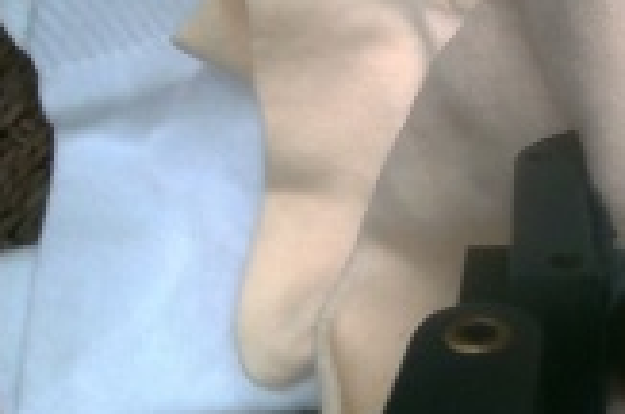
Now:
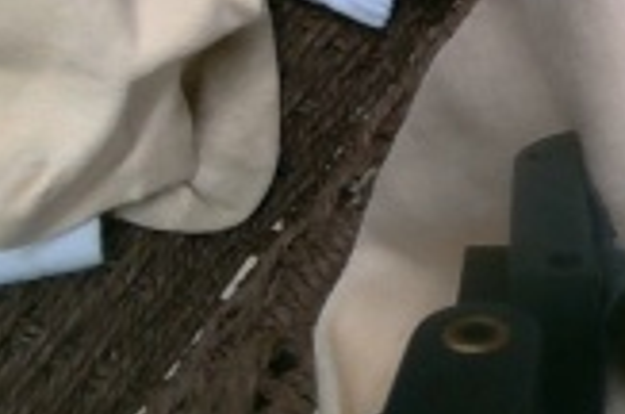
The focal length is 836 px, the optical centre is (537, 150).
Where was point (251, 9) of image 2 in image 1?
hidden
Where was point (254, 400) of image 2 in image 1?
out of view
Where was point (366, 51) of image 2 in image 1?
out of view
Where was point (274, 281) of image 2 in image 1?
out of view
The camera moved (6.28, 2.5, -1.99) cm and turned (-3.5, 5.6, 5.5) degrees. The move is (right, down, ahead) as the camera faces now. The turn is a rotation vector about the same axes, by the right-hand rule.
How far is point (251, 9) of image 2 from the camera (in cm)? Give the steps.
In image 1: hidden, so can't triangulate
Depth: about 22.3 cm
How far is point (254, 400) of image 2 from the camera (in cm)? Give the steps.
In image 1: out of view, so can't triangulate
Depth: about 25.7 cm
